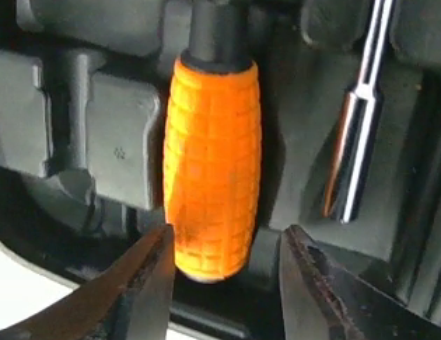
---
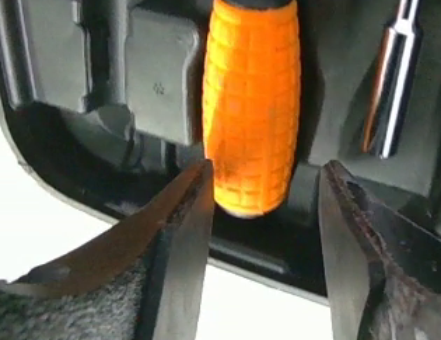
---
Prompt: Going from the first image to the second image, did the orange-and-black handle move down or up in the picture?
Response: up

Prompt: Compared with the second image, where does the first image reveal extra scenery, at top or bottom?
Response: top

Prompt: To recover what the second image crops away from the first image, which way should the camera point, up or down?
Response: up

